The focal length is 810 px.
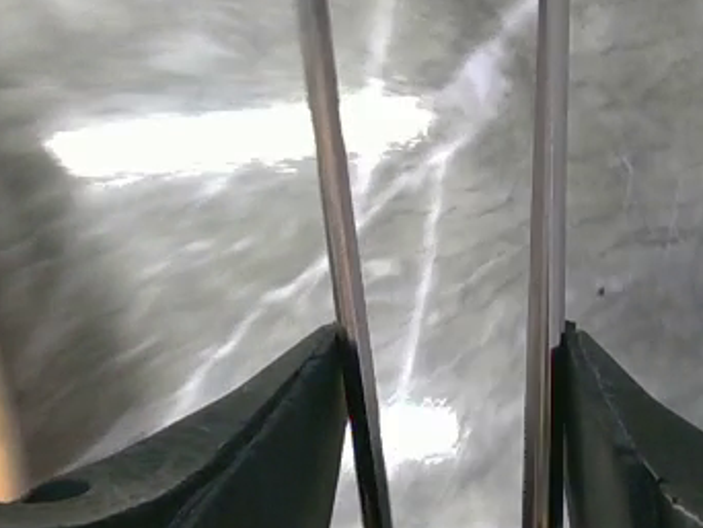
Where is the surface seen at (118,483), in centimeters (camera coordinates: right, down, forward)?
(-2.2, 2.1, 8.2)

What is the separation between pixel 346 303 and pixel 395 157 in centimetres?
4.1

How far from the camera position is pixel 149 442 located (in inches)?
3.81

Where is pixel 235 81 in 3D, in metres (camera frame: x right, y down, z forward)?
(-0.030, -0.048, 0.217)

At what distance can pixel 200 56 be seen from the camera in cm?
21.9

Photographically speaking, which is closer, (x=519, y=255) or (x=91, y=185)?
(x=519, y=255)

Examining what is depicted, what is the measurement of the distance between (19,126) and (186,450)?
17.2 centimetres

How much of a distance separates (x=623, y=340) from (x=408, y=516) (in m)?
0.077

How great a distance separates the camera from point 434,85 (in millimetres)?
203

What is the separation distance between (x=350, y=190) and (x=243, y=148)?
31mm

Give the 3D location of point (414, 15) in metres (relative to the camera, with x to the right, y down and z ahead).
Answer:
(0.016, -0.062, 0.201)

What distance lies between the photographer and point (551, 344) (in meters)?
0.204

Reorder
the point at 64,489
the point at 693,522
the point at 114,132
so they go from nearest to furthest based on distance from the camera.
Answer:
the point at 693,522 < the point at 64,489 < the point at 114,132

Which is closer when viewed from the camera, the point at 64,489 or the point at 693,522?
the point at 693,522

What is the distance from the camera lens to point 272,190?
0.219 meters

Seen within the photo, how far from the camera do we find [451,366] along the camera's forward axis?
0.700ft

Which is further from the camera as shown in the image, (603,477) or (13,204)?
(13,204)

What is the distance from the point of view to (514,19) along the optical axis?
194 mm

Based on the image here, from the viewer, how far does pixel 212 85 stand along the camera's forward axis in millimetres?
219

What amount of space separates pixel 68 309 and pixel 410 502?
0.360ft

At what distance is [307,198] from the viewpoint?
0.217 meters

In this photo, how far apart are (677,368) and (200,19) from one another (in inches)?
6.01

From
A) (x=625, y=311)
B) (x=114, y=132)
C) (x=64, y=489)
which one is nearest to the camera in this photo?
(x=64, y=489)
